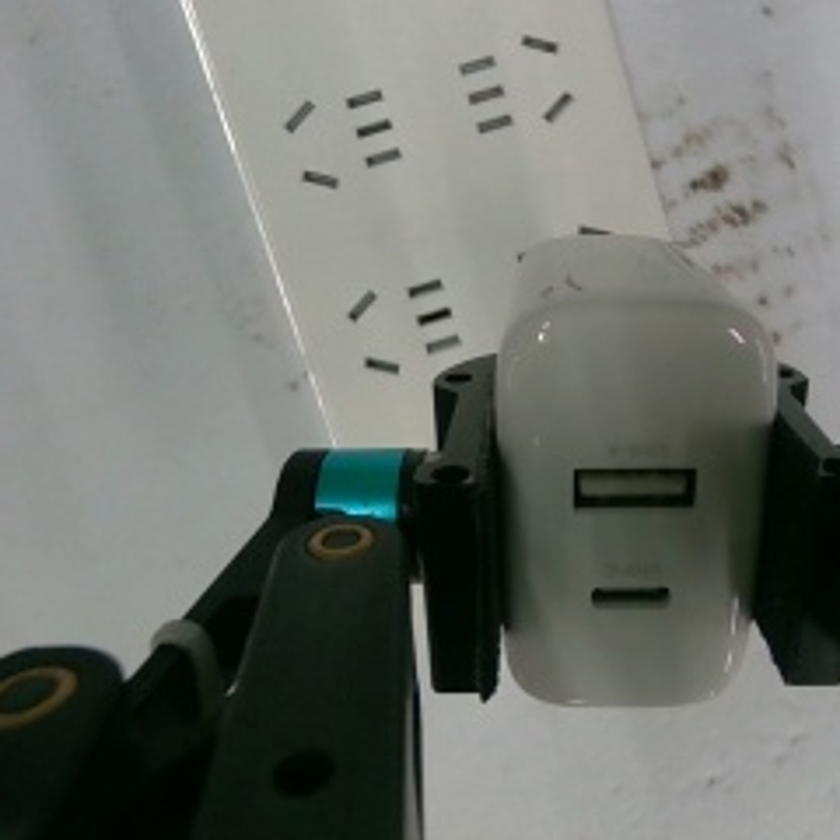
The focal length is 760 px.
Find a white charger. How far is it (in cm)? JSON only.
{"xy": [631, 509], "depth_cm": 9.2}
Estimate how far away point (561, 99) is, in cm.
16.5
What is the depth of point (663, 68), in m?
0.193
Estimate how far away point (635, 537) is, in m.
0.093
